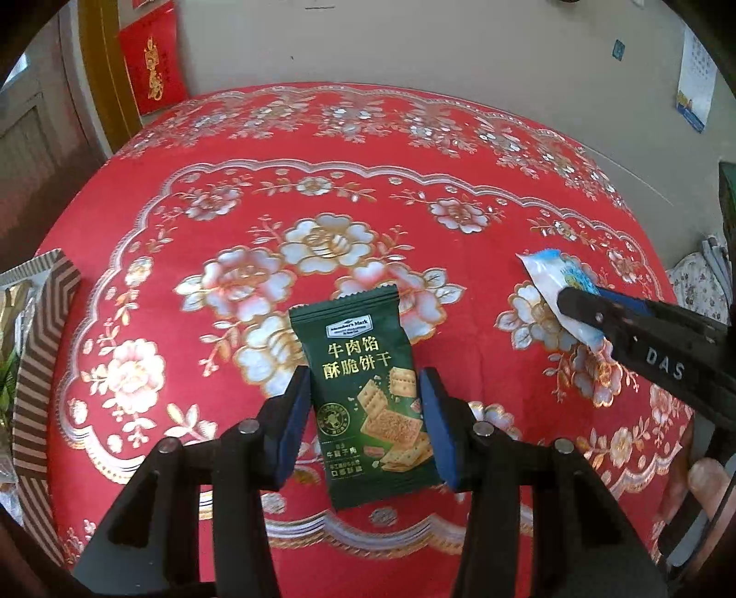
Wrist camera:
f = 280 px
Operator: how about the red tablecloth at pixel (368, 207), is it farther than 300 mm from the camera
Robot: no
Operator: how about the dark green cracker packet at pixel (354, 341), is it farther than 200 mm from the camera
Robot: no
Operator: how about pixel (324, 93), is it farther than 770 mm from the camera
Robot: no
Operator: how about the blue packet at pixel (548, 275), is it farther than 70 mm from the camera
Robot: yes
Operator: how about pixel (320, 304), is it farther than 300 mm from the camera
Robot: no
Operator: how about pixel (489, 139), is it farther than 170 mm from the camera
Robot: yes
